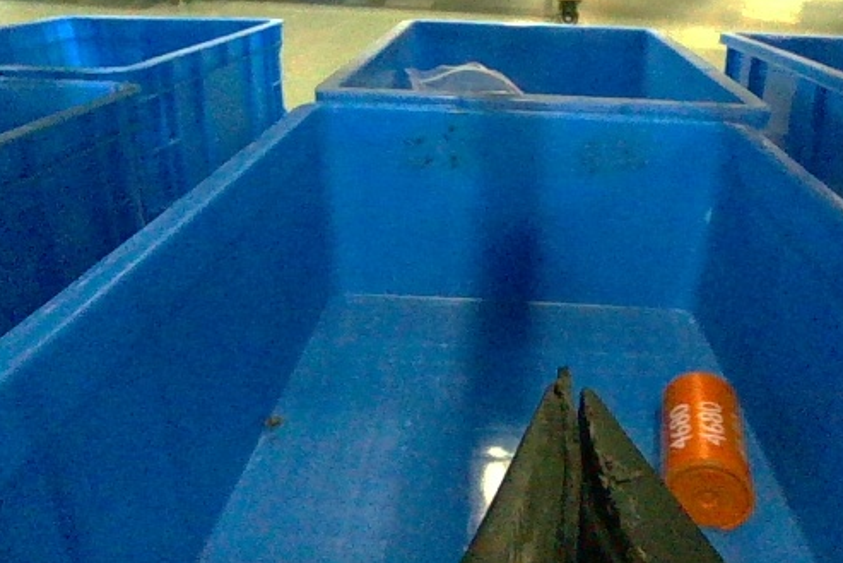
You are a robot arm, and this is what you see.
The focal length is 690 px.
[request] What's the span of the orange cap along its longest direction? Round it.
[reply] 0.09 meters
[request] What's the minimum gripper opening that fits around the orange cap? Round it.
[reply] 0.04 meters
[request] Give me the range from the camera to the orange cap. Round it.
[reply] 0.35 meters
